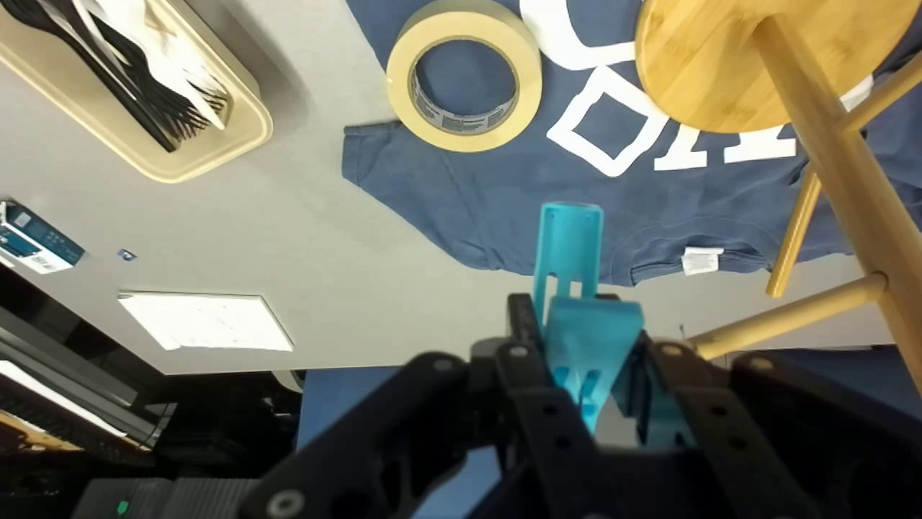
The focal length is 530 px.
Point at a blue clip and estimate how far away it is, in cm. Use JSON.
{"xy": [593, 326], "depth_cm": 13.9}
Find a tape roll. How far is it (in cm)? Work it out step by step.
Pixel: (475, 27)
Edges: (387, 76), (541, 76)
Span in the image = 541 - 387 = 154 px
Real span: about 11.2 cm
Distance = focal length * real span / span in the image = 530 * 11.2 / 154 = 38.5 cm
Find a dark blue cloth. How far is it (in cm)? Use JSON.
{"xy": [715, 202], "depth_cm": 47.0}
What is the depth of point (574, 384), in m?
0.15
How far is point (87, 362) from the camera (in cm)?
101.4
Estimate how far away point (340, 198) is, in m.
0.54
